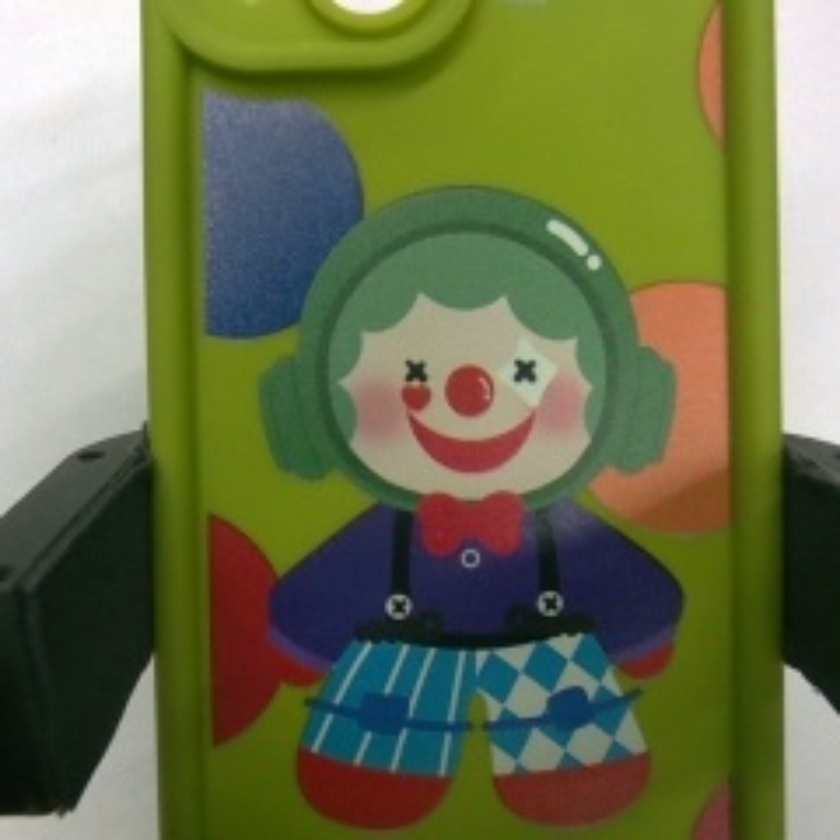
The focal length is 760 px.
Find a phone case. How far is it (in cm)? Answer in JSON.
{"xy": [463, 197], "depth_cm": 8.2}
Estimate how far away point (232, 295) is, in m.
0.083
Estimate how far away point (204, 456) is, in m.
0.083
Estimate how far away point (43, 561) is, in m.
0.062
